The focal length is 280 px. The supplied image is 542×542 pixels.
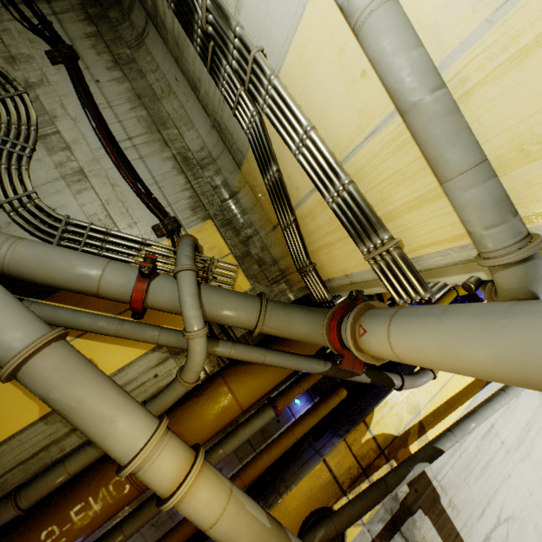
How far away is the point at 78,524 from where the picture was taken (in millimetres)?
3283

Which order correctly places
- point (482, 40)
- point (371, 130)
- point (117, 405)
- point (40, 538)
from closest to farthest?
point (482, 40)
point (371, 130)
point (117, 405)
point (40, 538)

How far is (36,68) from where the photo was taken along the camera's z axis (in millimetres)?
4136

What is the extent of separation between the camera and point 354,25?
5.17ft

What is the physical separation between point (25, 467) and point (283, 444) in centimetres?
334

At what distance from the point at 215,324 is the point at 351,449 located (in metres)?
3.14

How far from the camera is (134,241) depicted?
412cm

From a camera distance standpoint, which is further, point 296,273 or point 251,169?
point 296,273

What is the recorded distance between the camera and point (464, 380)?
564 centimetres

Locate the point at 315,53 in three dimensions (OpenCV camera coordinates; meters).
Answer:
(0.35, -1.72, 2.20)

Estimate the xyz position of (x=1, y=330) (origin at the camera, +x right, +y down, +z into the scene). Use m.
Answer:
(-2.47, 0.54, 2.58)

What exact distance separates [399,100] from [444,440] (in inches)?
214

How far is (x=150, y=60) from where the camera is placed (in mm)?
4611

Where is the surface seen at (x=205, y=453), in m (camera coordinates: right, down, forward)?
(-0.96, 2.70, 4.13)

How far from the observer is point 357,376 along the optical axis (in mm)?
4491

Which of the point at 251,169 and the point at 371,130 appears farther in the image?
the point at 251,169

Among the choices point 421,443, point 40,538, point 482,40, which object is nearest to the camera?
point 482,40

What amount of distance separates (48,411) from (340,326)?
150 inches

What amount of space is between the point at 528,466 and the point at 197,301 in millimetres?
7728

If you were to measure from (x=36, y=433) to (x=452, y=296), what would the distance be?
7395 mm

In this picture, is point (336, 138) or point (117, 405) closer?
point (336, 138)

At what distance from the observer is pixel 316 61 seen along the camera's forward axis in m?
2.23

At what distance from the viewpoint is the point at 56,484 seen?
10.8ft
